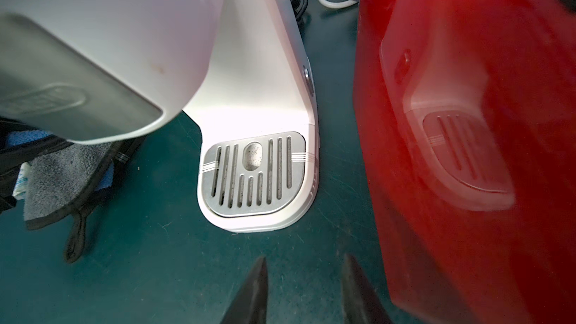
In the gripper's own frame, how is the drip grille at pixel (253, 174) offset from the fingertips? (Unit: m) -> left 0.043 metres / down 0.034 metres / forward 0.125 metres
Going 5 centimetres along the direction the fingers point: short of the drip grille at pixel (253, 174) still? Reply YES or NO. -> YES
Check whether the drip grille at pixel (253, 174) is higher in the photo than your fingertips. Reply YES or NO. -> YES
